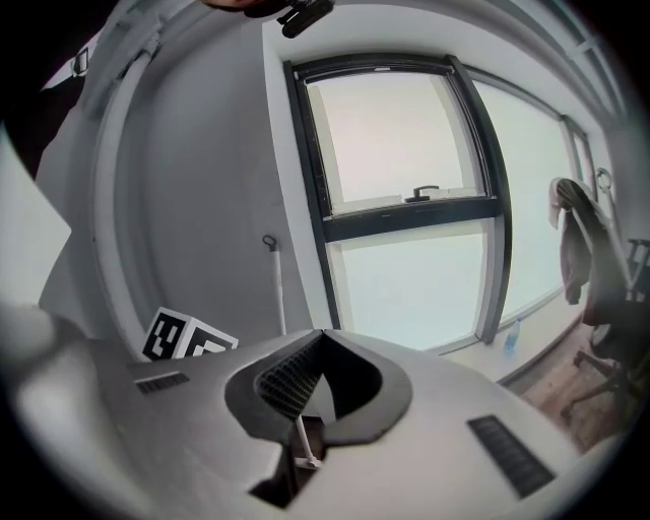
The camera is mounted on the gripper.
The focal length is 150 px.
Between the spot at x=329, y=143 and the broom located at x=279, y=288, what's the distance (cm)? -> approximately 64.7 cm
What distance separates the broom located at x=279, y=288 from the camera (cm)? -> approximately 35.7 cm
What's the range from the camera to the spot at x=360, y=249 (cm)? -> approximately 67.2 cm
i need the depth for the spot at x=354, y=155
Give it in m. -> approximately 0.600 m
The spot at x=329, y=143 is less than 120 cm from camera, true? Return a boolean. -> true
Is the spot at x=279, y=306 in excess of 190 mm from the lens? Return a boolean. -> true
